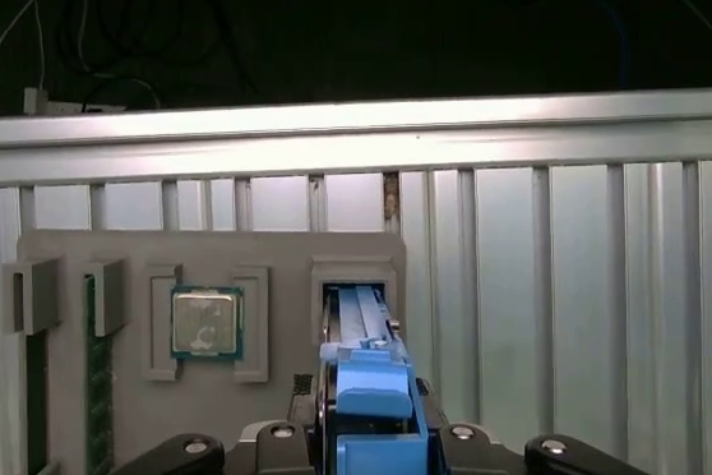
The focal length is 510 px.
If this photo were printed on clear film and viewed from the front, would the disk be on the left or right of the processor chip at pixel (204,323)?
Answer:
Right.
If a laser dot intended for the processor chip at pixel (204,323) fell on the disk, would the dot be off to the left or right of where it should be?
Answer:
Right.
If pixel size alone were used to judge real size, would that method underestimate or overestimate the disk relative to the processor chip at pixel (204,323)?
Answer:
Overestimate.
